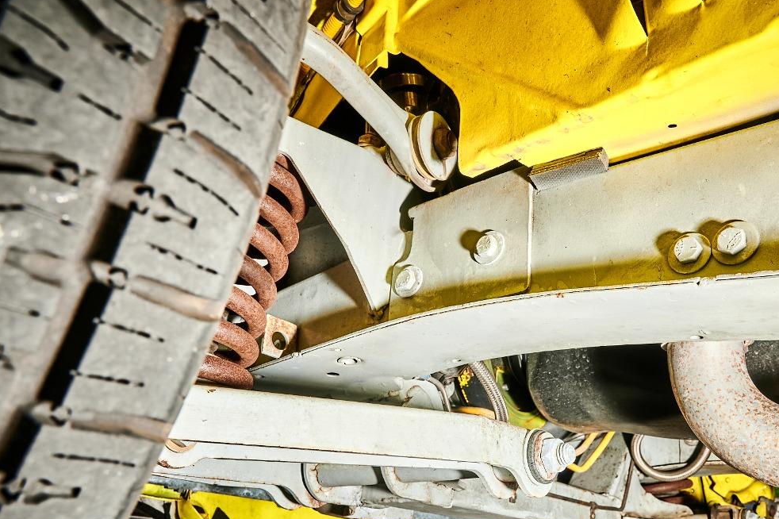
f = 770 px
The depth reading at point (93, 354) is 0.527 m.
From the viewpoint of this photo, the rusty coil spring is 0.876 m away.
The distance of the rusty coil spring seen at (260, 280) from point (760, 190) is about 0.536 m.
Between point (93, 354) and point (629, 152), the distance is 0.523 m.
